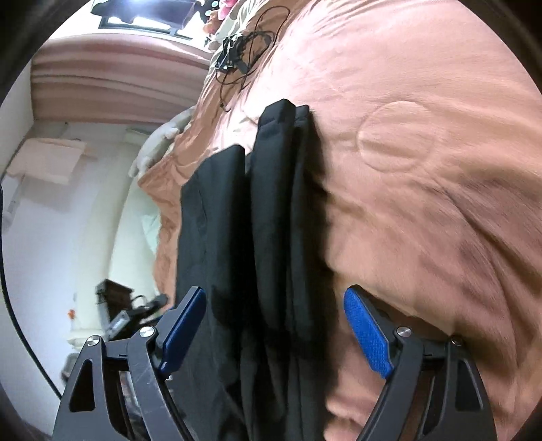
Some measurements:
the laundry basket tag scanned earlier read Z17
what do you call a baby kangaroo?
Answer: a joey
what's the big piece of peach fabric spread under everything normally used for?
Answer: covering a bed
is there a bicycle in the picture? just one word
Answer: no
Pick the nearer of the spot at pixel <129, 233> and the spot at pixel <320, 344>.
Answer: the spot at pixel <320, 344>
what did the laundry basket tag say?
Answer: Z17
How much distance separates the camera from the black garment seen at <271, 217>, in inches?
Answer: 5.0in
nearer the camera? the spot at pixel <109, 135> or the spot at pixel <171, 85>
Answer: the spot at pixel <171, 85>
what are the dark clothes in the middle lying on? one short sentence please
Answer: they're lying on a wrinkled peach-coloured sheet.
